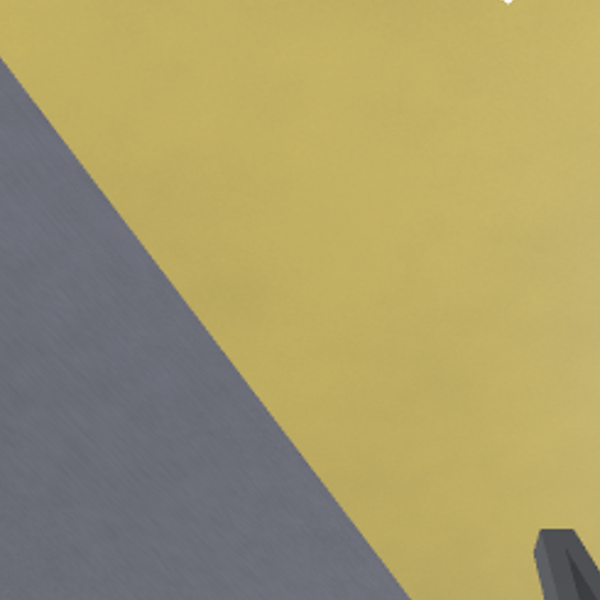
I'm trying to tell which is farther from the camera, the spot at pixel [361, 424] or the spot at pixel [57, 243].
The spot at pixel [57, 243].
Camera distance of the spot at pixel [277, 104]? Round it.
Around 0.21 m.
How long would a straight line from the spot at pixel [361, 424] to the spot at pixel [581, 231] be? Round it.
Around 0.07 m.
